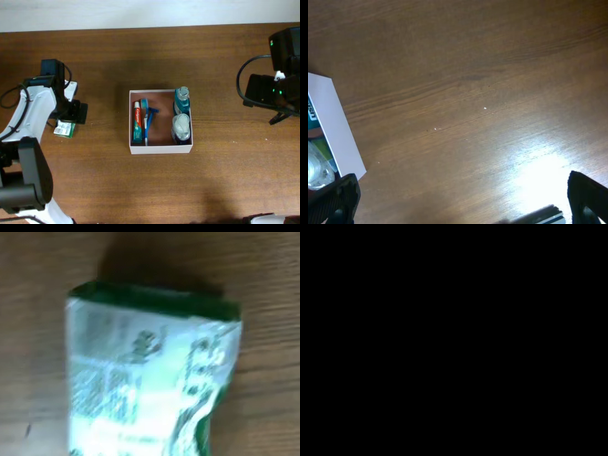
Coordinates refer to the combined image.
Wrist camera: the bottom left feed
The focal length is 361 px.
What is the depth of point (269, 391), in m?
0.15
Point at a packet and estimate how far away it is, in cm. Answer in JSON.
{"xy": [150, 407], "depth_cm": 11.7}
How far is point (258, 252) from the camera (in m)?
0.13
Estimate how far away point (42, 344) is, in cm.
14.8
